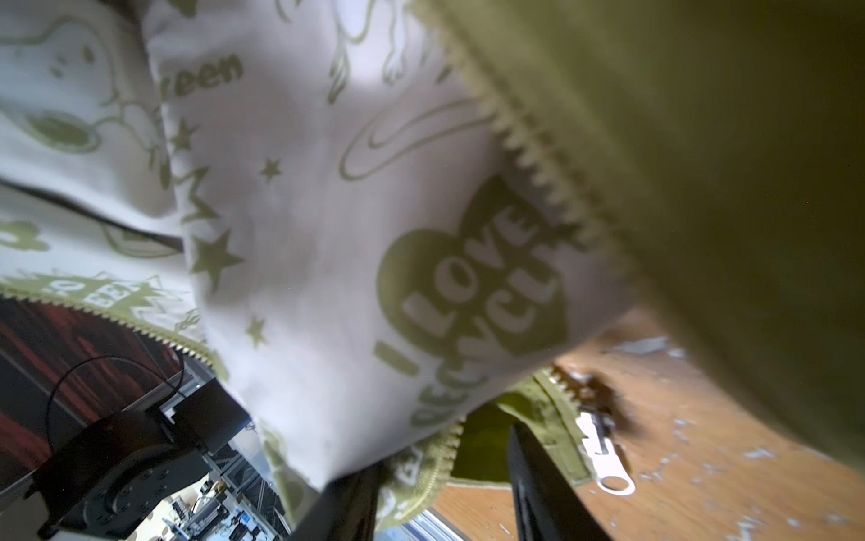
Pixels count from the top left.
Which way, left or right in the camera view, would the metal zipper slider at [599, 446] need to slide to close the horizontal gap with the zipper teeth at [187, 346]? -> left
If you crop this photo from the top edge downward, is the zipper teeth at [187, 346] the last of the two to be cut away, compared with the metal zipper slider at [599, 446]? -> no
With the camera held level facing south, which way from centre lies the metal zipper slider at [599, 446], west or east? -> west
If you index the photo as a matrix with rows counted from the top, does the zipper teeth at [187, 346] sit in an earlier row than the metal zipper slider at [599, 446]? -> yes
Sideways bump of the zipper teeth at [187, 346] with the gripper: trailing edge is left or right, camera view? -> right
